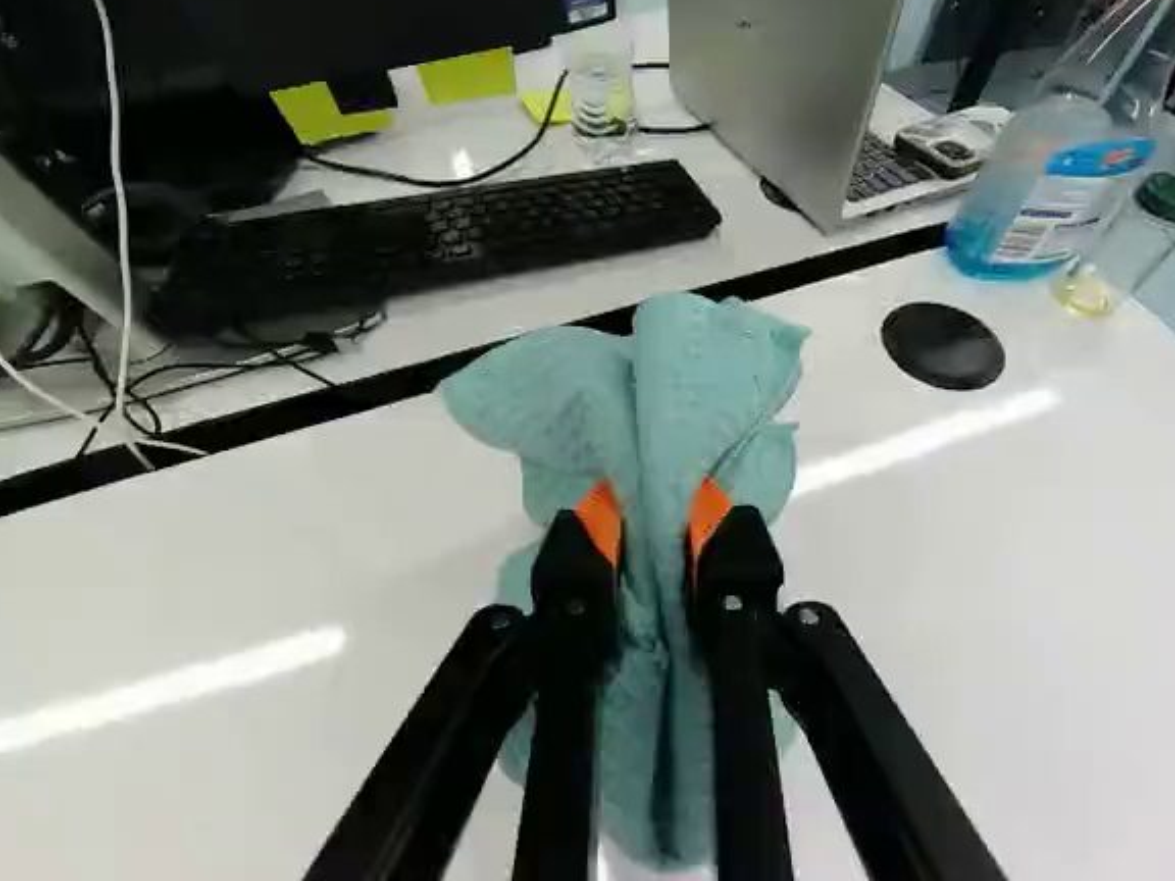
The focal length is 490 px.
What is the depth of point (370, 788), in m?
0.087
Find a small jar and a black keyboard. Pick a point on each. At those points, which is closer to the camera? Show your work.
Small jar: at (1169, 202), depth ≈ 31.5 cm
Black keyboard: at (343, 257), depth ≈ 38.0 cm
Depths: 31.5 < 38.0
Closer to the camera: small jar
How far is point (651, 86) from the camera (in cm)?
61.2
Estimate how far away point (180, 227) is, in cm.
41.3
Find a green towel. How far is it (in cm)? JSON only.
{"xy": [666, 406], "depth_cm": 14.3}
